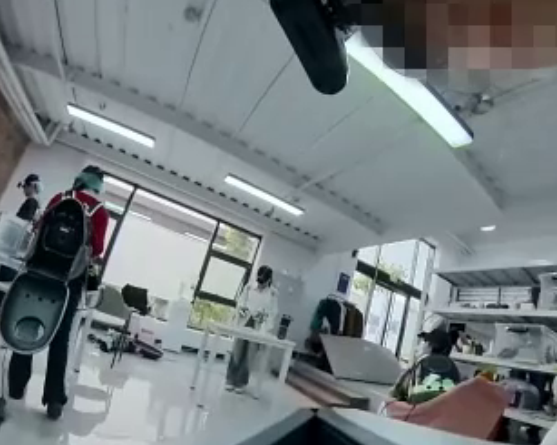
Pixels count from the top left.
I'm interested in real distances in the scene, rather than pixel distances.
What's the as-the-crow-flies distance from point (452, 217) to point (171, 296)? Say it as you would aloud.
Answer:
Four hundred eighty-two centimetres
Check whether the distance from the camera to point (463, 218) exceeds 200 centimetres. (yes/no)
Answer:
Yes
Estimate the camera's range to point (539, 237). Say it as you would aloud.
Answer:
Five hundred eleven centimetres
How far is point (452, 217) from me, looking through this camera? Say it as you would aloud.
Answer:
Three hundred thirty-seven centimetres
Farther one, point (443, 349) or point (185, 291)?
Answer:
Point (185, 291)
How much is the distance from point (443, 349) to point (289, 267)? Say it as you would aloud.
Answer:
Four hundred nine centimetres
